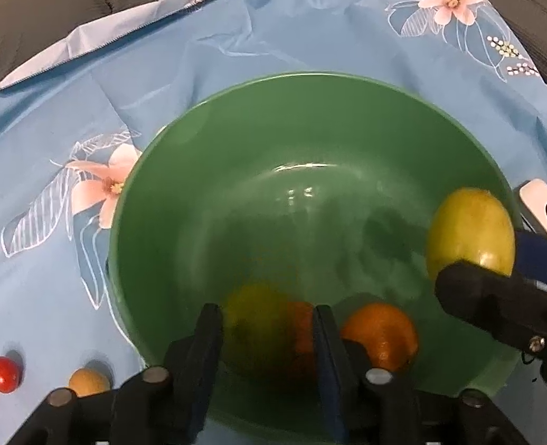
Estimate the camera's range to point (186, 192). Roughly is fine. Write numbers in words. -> One hundred ninety-eight millimetres.
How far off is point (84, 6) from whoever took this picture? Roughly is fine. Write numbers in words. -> Three hundred fifty-nine millimetres.
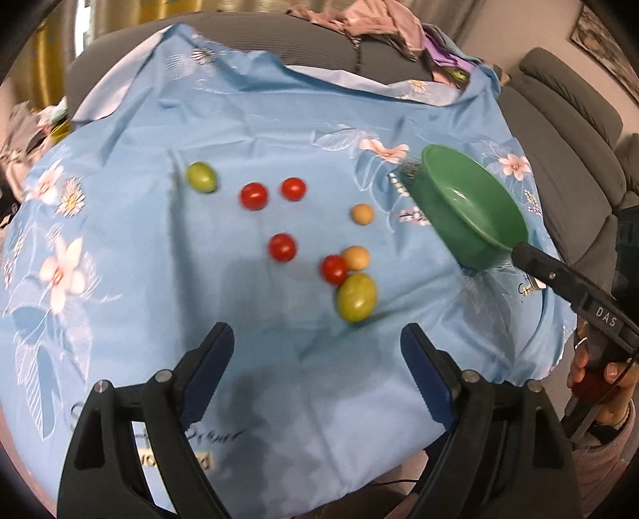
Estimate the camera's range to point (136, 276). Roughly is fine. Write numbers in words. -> One hundred eighty-three millimetres.
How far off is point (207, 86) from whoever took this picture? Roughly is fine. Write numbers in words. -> Three hundred ninety-seven millimetres.
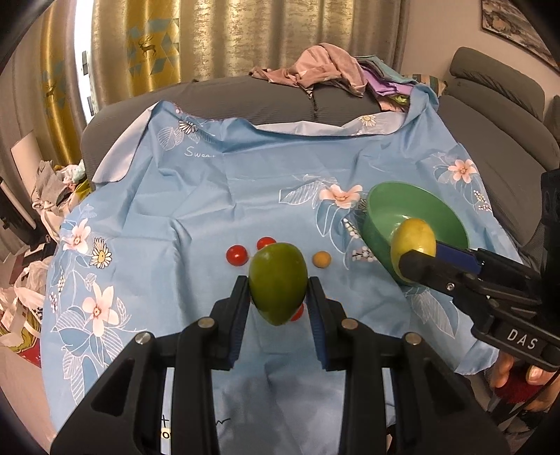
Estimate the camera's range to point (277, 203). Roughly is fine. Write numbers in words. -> Three hundred ninety-three millimetres.
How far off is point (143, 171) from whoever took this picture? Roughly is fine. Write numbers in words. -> Four hundred fifty-nine millimetres.
